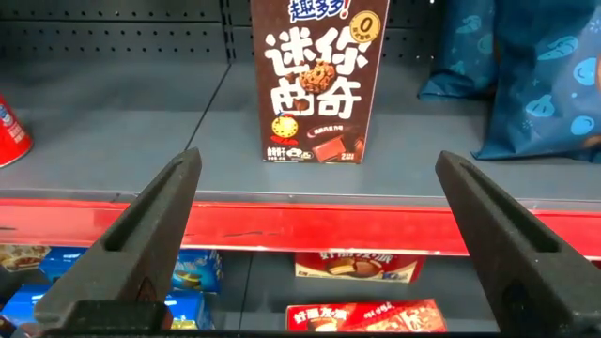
the brown cookie box seen at (315, 76) distance from lens: 244mm
the surface at (411, 296) z distance from camera: 611mm
the surface at (545, 142) camera depth: 263mm
less depth (the surface at (469, 273) vs the surface at (178, 121)): The surface at (178, 121)
